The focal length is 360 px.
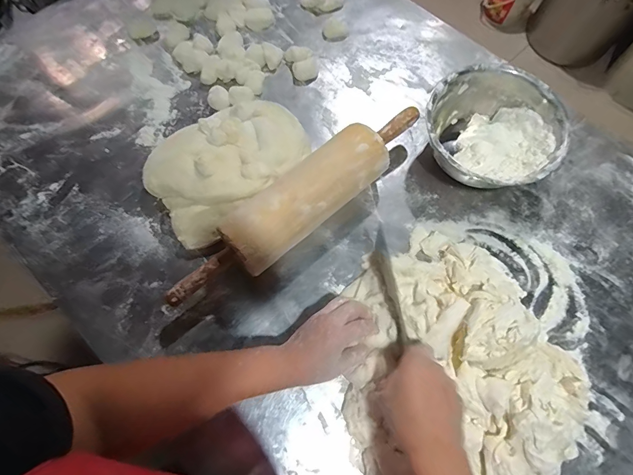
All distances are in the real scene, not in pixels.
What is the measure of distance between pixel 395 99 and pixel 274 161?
0.248 m

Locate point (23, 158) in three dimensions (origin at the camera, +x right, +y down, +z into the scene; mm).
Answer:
(-393, -106, 476)

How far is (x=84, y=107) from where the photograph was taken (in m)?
0.517

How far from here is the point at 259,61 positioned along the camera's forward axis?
0.568 meters

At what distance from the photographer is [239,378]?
34.2 centimetres

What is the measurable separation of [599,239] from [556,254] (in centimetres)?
6.6

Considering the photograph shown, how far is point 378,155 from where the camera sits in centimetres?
46.7

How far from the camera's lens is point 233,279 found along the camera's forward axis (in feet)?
1.560

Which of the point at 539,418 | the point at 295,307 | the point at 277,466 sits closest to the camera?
the point at 539,418

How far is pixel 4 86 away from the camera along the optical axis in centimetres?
48.7

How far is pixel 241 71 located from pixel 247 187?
0.709 ft

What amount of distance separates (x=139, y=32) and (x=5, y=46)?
181mm

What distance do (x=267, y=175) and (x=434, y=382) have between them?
1.023 ft

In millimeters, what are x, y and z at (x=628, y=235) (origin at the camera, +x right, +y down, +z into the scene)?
(439, -3, 506)

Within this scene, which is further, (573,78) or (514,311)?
(573,78)

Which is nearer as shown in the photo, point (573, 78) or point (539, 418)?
point (539, 418)

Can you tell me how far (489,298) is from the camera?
426 millimetres

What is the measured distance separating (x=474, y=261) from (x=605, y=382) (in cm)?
21.5

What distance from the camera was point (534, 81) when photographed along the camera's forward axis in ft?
1.607

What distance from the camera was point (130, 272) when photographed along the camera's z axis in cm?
45.9

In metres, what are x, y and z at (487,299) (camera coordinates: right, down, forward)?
(0.202, 0.074, 0.424)

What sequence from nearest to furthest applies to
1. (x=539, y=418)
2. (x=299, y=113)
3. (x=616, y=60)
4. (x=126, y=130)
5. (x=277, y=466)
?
(x=539, y=418) < (x=277, y=466) < (x=126, y=130) < (x=299, y=113) < (x=616, y=60)

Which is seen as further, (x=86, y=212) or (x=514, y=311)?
(x=86, y=212)
